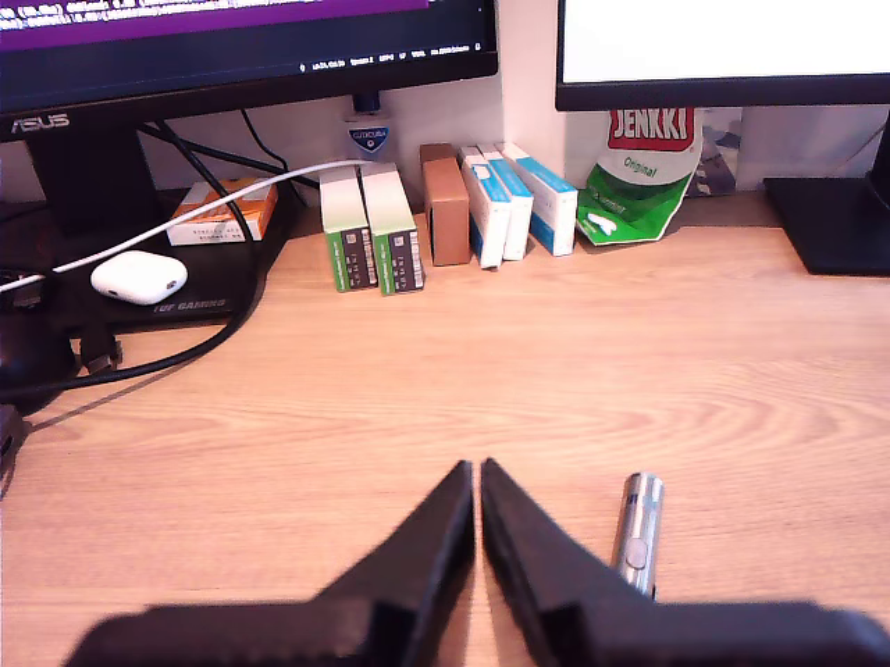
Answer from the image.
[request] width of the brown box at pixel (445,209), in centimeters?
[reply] 3.4
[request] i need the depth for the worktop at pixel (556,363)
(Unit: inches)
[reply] 14.7
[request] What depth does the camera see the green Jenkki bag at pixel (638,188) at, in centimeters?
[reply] 53.0
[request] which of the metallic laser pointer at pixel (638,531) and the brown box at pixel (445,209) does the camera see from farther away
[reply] brown box
